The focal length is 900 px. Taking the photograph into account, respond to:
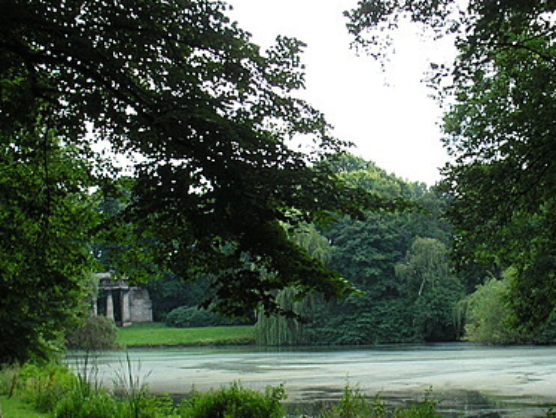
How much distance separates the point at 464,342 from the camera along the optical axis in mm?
52979

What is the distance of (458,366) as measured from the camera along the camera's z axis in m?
31.9

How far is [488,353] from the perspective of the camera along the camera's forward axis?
39.9 metres

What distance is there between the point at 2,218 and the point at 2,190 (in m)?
0.89

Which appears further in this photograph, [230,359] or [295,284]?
[230,359]

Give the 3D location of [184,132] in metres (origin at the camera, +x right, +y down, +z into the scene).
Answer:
(-1.04, -0.85, 10.27)

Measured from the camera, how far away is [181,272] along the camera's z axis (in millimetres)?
11537

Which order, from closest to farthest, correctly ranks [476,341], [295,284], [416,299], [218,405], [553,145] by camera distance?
1. [295,284]
2. [553,145]
3. [218,405]
4. [476,341]
5. [416,299]

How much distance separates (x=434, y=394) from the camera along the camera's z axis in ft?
71.8

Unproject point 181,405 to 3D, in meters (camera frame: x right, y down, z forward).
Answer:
(-1.92, 3.92, 18.19)

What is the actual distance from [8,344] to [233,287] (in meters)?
16.8

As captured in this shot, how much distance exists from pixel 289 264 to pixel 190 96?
227cm

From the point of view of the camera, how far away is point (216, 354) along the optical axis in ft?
151

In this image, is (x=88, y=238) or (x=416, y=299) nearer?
(x=88, y=238)

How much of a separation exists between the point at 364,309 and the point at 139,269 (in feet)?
173

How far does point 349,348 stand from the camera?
50.8 metres

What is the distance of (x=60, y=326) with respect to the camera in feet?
89.7

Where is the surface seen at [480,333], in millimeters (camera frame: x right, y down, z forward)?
(10604, 6522, 46411)

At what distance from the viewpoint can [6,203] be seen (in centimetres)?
1388

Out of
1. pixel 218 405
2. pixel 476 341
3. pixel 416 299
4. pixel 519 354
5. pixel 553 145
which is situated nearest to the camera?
pixel 553 145

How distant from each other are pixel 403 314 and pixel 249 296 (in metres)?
52.5

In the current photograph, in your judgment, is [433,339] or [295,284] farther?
[433,339]

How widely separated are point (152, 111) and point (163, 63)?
0.58m
